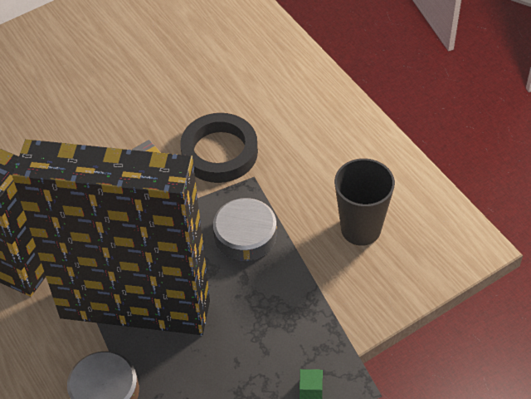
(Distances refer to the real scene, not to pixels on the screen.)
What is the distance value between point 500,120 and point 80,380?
59.59 inches

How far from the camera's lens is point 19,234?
1.396m

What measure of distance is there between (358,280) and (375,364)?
2.595ft

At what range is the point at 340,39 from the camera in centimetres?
278.0

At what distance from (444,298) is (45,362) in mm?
521

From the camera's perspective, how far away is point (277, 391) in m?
1.396

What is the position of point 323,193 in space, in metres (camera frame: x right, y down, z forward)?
(0.081, -0.009, 1.577)

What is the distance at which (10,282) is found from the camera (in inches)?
58.33

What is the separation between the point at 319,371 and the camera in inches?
54.34

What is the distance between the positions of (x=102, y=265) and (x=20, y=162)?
0.179 metres

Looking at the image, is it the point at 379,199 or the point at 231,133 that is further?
the point at 231,133

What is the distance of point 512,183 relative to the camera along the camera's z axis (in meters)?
2.503

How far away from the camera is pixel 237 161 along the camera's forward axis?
158.4 centimetres

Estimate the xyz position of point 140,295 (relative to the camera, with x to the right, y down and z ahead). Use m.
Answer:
(-0.154, 0.118, 1.387)

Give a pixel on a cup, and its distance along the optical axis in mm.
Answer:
[362, 189], 1516 mm

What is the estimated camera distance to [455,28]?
8.820 ft

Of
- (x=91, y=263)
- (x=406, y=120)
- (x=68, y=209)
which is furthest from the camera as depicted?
(x=406, y=120)

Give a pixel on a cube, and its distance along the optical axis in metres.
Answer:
(310, 384), 1.370 metres

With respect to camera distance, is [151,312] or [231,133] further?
[231,133]
